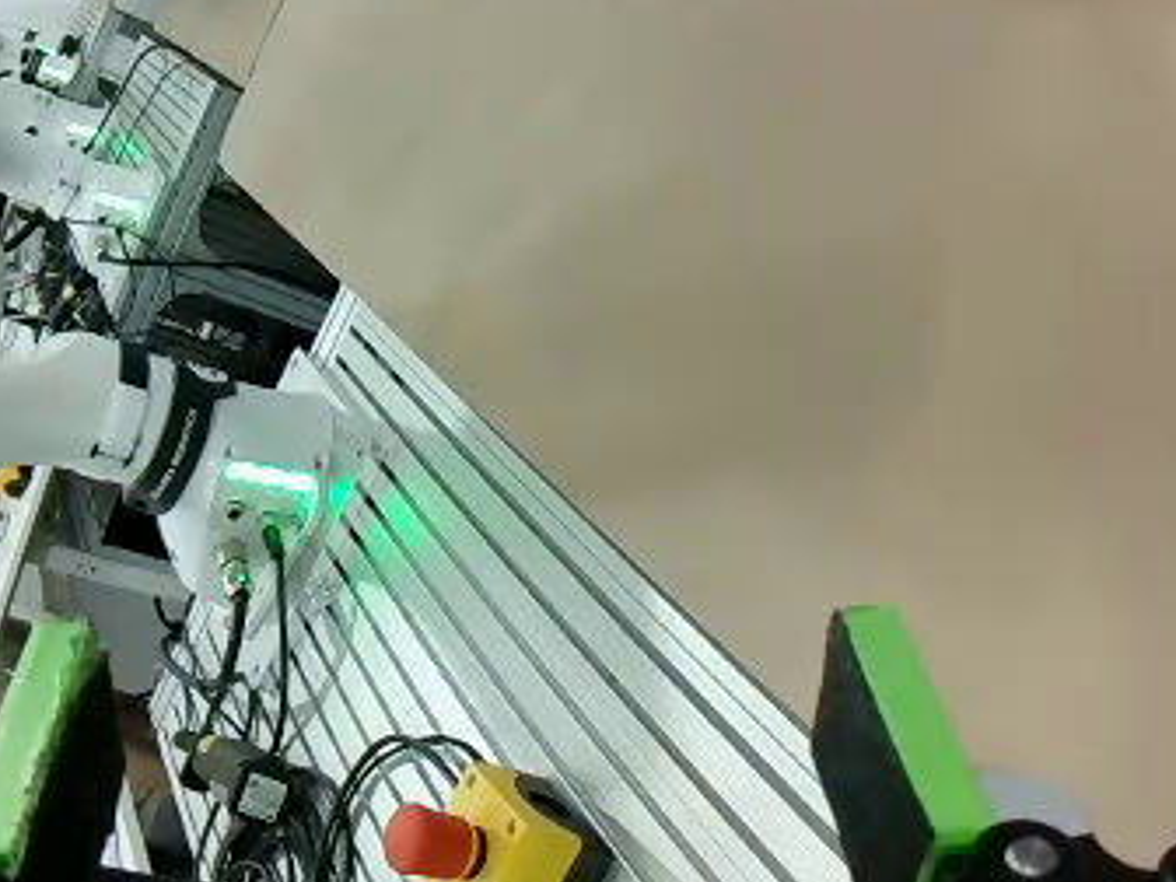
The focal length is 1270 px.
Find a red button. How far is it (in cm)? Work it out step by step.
Location: (428, 845)
Endpoints: (386, 841), (481, 841)
Apparent size = 481 - 386 = 95 px
Physical size ≈ 4.8 cm
Distance from the camera = focal length * physical size / apparent size = 1270 * 4.8 / 95 = 64.2 cm
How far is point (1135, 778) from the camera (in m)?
0.266
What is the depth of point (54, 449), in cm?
93.6
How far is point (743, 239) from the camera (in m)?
0.467
